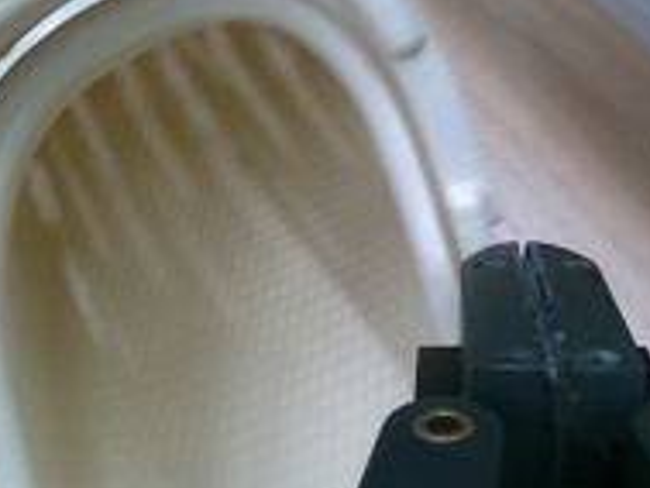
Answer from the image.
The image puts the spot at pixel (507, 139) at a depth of 20 centimeters.
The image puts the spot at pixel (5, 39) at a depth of 12 centimeters.
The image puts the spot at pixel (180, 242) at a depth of 20 centimeters.
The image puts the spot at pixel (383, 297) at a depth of 19 centimeters.
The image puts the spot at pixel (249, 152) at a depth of 20 centimeters.
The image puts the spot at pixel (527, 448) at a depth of 8 centimeters.
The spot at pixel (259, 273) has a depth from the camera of 20 centimeters.
